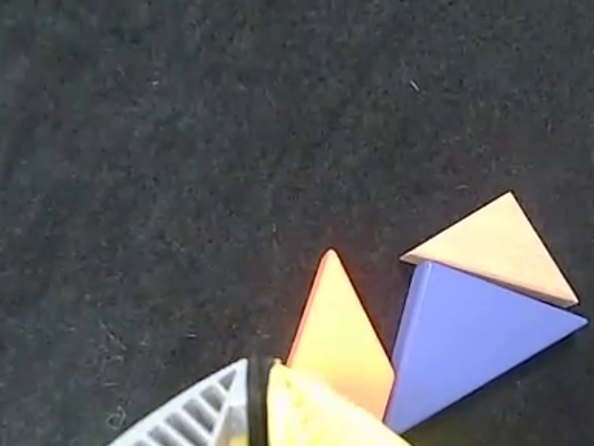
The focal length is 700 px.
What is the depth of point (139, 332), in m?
0.165
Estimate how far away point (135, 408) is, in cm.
16.1
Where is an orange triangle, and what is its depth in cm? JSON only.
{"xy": [340, 337], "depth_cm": 16.9}
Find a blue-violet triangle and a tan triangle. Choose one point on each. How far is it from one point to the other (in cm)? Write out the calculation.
Blue-violet triangle: pixel (468, 340), depth ≈ 17.5 cm
Tan triangle: pixel (494, 253), depth ≈ 18.2 cm
Offset in the image plane ≈ 2.3 cm
Depth offset = 18.2 − 17.5 = 0.7 cm
Total distance = √(offset in the image plane² + depth offset²) = √(2.3² + 0.7²) = 2.4 cm
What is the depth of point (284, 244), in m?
0.177
